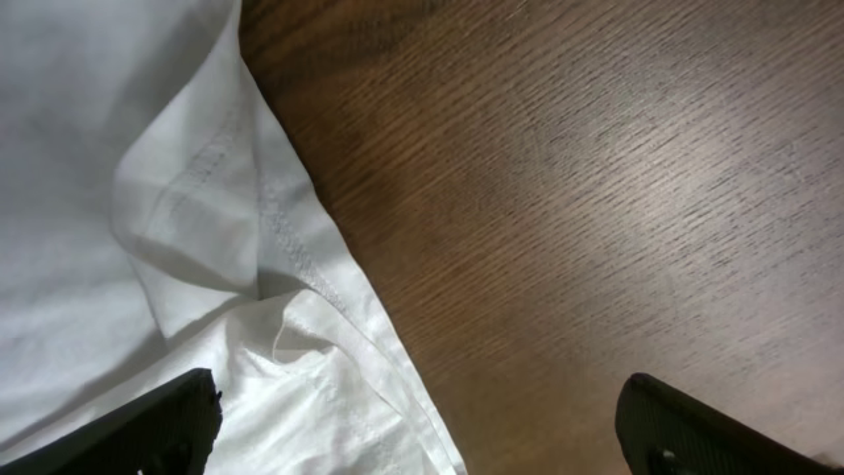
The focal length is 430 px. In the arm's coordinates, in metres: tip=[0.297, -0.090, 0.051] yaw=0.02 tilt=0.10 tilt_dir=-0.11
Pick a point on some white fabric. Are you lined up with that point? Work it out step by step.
White fabric: pixel (253, 305)
Where the gripper would land: (400, 259)
Gap right in the picture ≈ -0.052 m
Gap up in the picture ≈ -0.014 m
Picture right, in the arm's axes = (cos(yaw), sin(yaw)) = (cos(0.02), sin(0.02)) = (1.000, 0.020)
Picture up, in the arm's axes = (-sin(yaw), cos(yaw)) = (-0.020, 1.000)
Move = gap right × picture right + gap up × picture up = -0.052 × (1.000, 0.020) + (-0.014) × (-0.020, 1.000) = (-0.052, -0.015) m
New position = tip + move = (0.297, -0.090) + (-0.052, -0.015) = (0.245, -0.105) m
Distance to move = √((-0.052)² + (-0.015)²) = 0.054 m
Lined up (within 0.02 m)? 0.054 ≥ 0.02, so no
